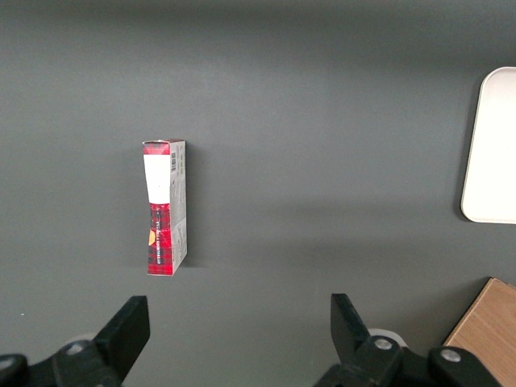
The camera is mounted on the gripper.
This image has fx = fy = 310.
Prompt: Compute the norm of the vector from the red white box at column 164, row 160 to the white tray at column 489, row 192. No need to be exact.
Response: 55 centimeters

